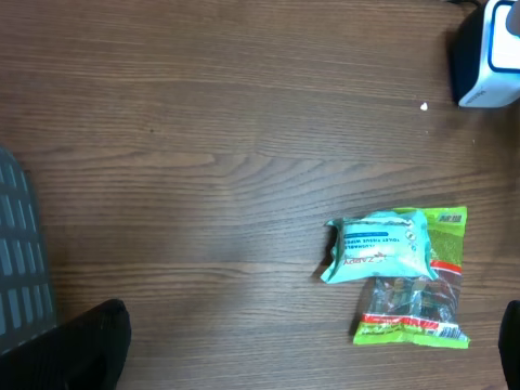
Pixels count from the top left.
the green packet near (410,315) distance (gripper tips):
0.349 m
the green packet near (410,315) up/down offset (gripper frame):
down 0.231 m
